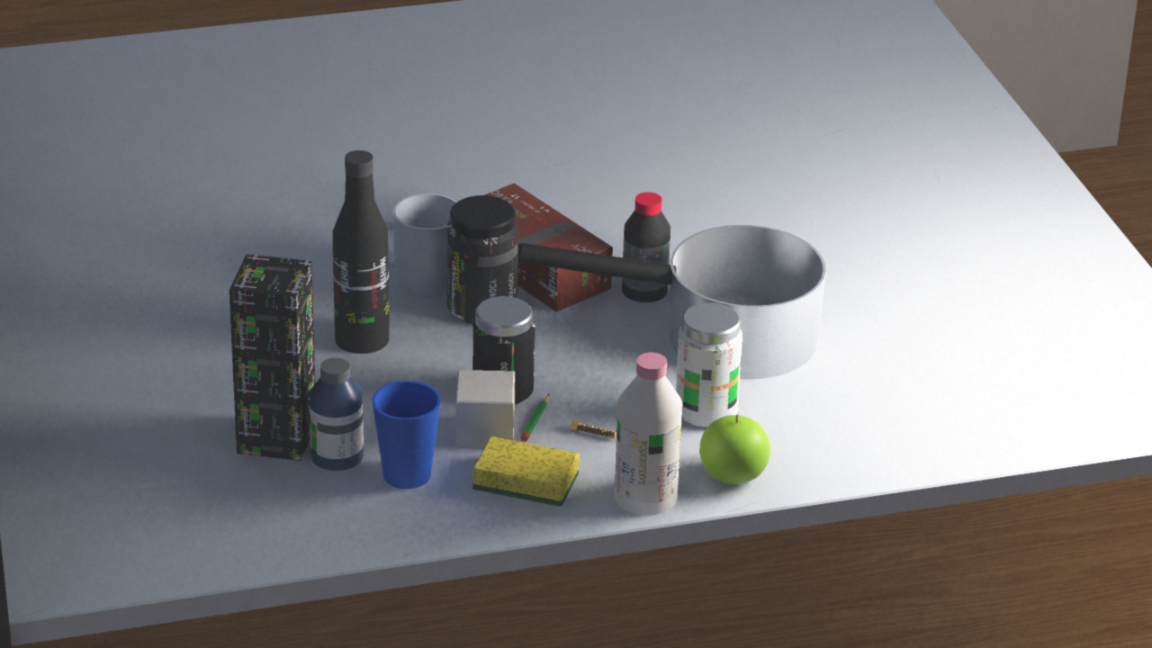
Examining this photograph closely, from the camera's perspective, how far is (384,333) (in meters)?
3.28

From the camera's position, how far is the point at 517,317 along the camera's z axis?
315.2cm

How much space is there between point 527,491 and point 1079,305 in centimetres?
73.5

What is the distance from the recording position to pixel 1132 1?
17.222ft

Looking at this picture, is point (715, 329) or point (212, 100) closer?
point (715, 329)

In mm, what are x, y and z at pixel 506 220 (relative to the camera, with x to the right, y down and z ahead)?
(-76, -113, 3269)

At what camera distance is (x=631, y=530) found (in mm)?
3019

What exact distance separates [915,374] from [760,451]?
0.951 ft

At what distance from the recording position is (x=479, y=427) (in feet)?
10.22

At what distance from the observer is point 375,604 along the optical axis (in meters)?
4.25

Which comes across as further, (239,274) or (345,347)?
(345,347)

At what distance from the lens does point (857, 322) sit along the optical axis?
131.94 inches

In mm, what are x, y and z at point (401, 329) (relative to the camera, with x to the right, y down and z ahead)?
(-193, 6, 3317)

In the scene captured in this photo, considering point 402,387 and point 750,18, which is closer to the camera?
point 402,387

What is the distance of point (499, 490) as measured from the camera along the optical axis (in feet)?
10.04

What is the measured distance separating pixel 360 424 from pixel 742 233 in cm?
52.6

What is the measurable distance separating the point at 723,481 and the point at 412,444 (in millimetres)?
322
